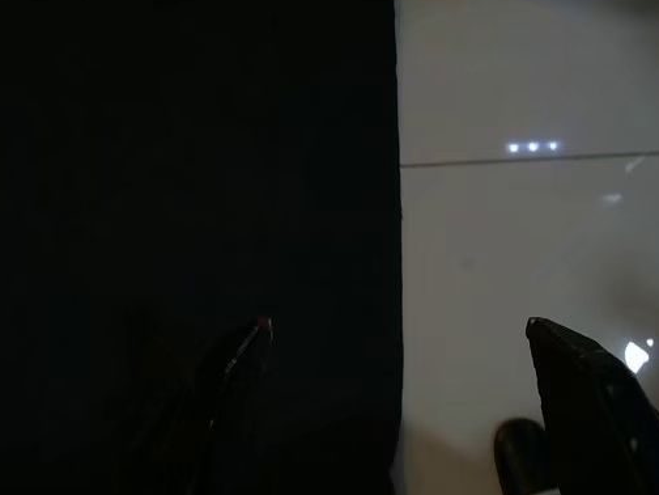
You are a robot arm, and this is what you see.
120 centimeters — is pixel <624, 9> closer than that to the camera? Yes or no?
Yes
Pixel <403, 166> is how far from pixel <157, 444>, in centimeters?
It's about 64 centimeters.
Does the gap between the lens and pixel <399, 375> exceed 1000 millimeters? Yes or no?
No
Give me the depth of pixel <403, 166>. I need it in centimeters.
69 centimeters from the camera.
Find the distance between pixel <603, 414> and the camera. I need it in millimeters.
Depth: 74 millimeters.
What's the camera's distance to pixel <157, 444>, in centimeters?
The camera is 7 centimeters from pixel <157, 444>.
